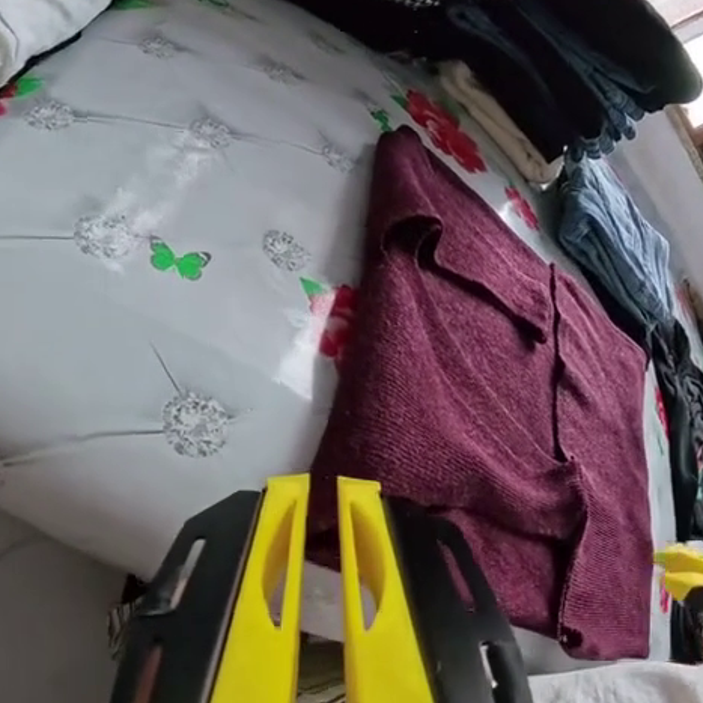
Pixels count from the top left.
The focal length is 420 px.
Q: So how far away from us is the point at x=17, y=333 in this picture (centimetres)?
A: 20.8 cm.
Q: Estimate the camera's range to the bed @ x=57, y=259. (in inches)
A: The depth is 9.5 in.
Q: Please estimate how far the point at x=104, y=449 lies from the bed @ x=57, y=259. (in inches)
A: About 5.1 in apart.
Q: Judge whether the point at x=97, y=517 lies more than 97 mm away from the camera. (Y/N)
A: Y
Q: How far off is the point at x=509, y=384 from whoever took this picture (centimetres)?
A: 47.3 cm, roughly.
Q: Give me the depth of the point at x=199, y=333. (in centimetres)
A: That's 27.9 cm.
